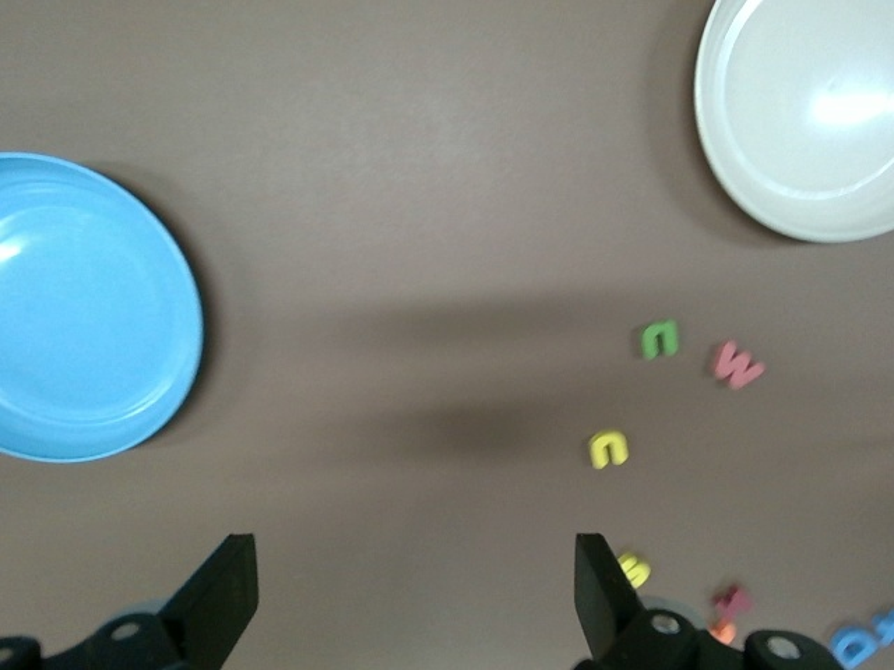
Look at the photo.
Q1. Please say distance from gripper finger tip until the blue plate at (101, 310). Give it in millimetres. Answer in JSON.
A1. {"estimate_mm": 307}

